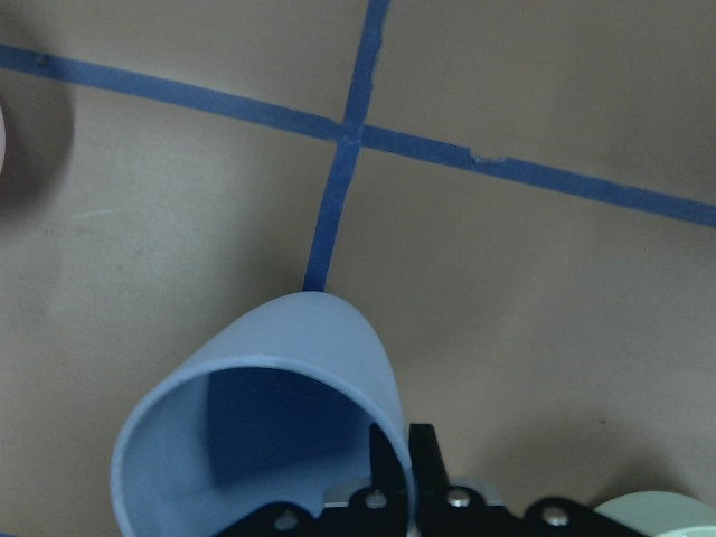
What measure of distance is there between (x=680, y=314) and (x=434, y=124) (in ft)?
0.483

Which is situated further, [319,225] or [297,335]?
[319,225]

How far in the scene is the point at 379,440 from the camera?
0.146 meters

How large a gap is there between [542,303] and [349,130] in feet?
0.393

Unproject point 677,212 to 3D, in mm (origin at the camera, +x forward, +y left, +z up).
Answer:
(237, -145, 27)

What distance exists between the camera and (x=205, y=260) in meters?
0.239

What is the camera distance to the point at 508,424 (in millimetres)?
254

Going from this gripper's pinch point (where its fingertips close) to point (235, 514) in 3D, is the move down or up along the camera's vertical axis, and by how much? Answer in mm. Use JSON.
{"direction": "down", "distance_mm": 20}

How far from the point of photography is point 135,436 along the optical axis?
0.137 m

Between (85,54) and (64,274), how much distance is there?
9.9cm

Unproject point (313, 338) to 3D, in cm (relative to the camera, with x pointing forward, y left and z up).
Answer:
(15.1, 1.4, -2.0)

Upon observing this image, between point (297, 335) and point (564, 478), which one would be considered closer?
point (297, 335)

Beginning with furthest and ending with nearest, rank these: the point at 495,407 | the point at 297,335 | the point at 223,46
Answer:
the point at 495,407
the point at 223,46
the point at 297,335

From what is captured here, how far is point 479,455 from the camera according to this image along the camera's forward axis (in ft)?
0.842

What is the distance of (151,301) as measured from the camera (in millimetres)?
242

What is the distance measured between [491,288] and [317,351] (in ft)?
0.414

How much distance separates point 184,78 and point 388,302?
0.442ft

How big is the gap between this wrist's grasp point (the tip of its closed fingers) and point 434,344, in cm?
9.2

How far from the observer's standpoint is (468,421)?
0.253m

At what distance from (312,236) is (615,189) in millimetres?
139

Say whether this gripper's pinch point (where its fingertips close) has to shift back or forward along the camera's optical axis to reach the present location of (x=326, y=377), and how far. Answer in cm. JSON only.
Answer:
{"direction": "back", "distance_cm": 3.2}

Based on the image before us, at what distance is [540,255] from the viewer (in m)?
0.240

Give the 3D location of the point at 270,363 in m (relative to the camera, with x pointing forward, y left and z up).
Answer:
(0.128, 0.022, -0.023)

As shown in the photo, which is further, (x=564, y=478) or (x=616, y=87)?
(x=564, y=478)

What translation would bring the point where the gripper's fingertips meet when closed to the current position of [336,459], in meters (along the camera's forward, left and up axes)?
(0.037, 0.022, -0.014)

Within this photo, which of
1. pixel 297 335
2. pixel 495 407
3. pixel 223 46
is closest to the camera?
pixel 297 335

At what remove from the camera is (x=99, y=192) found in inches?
9.19
